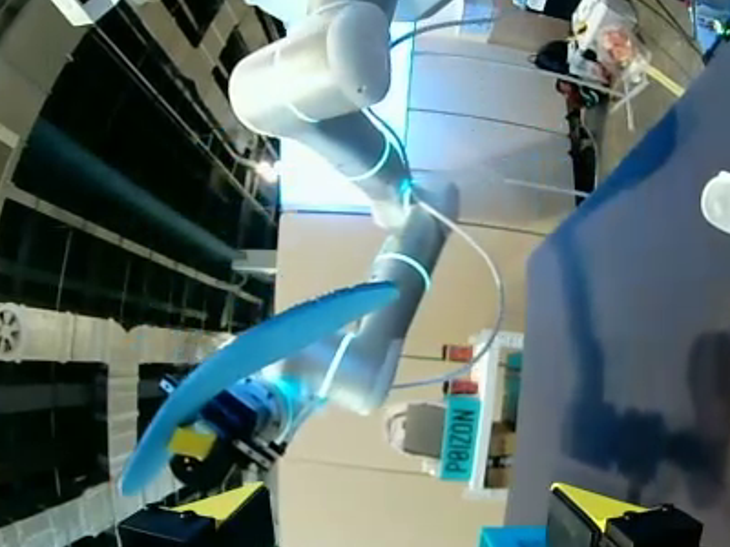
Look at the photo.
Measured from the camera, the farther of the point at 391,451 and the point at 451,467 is the point at 391,451.
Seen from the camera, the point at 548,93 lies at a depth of 2.4 metres.
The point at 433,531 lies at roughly 2.1 metres from the camera.
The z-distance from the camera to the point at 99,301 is 3.7 metres.
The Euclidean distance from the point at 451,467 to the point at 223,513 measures 1.8 metres.
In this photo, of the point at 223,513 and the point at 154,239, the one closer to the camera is the point at 223,513.
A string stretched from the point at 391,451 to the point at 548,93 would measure 2.7 metres.
